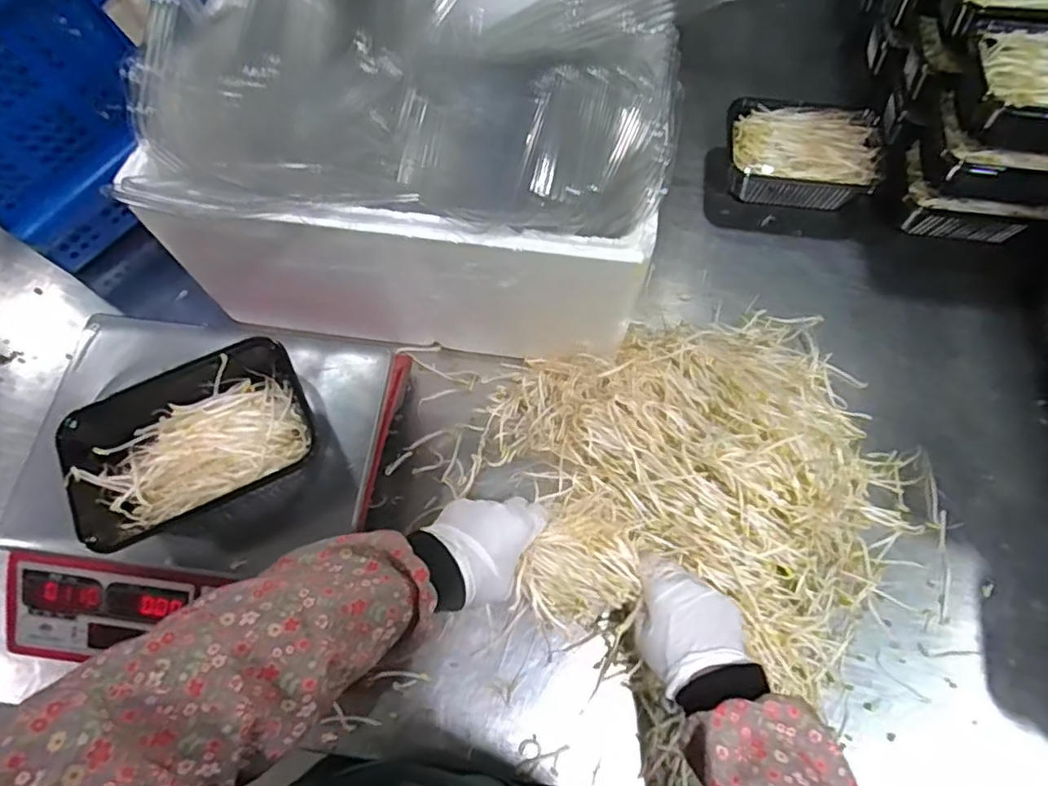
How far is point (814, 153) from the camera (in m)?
0.725
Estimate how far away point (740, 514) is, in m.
0.565
